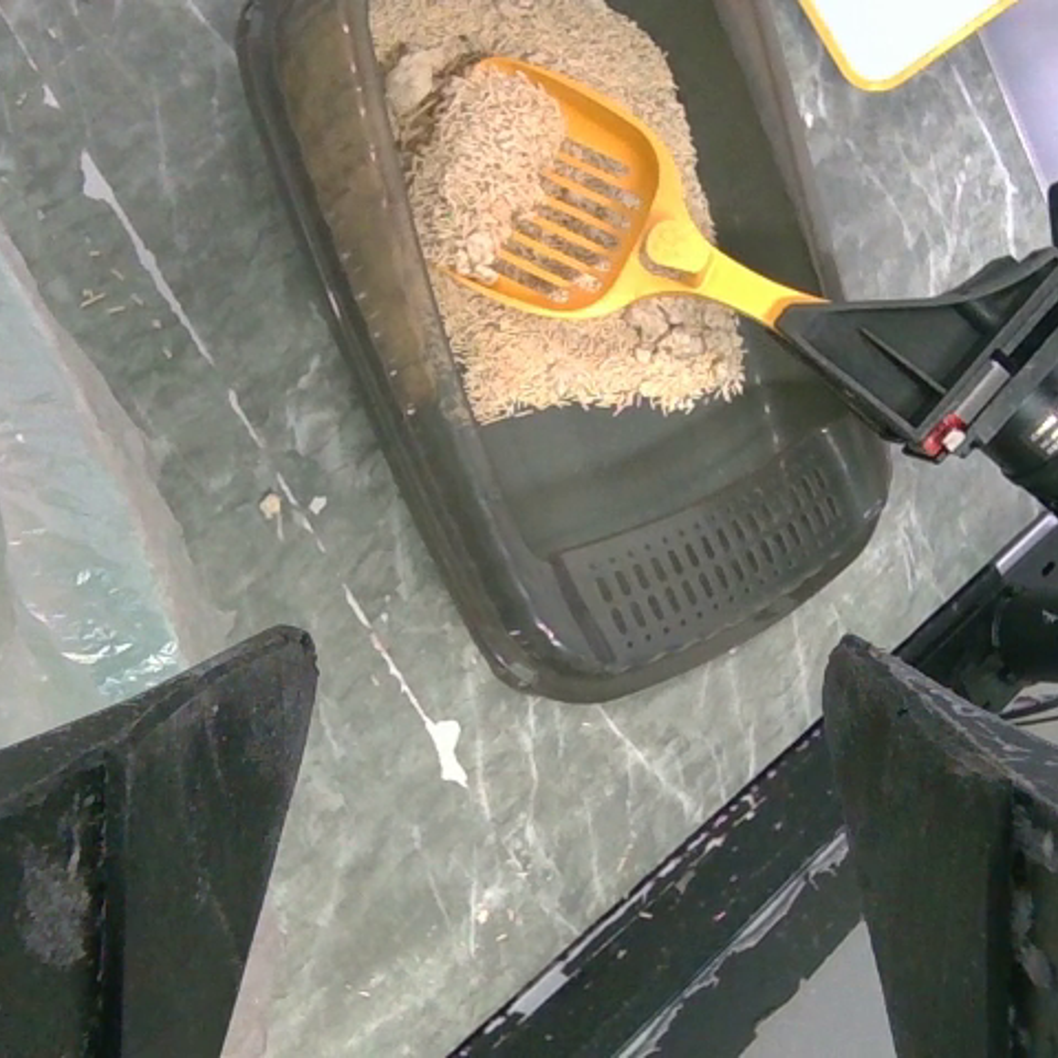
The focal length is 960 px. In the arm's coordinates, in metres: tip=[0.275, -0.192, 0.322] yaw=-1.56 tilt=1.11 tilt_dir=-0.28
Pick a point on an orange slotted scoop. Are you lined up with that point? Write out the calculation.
Orange slotted scoop: at (607, 247)
Spot straight below the gripper: (240, 657)
Error right in the picture: about 0.138 m
Error up in the picture: about 0.190 m
Picture right, in the arm's axes = (cos(yaw), sin(yaw)) = (cos(-1.56), sin(-1.56)) = (0.011, -1.000)
Picture up, in the arm's axes = (-sin(yaw), cos(yaw)) = (1.000, 0.011)
Move = error right * picture right + error up * picture up = 0.138 * (0.011, -1.000) + 0.190 * (1.000, 0.011) = (0.192, -0.136) m
New position = tip + move = (0.275, -0.192) + (0.192, -0.136) = (0.467, -0.328) m
Length of the move = sqrt(0.192^2 + (-0.136)^2) = 0.235 m
Lined up (within 0.02 m)? 0.235 >= 0.02, so no
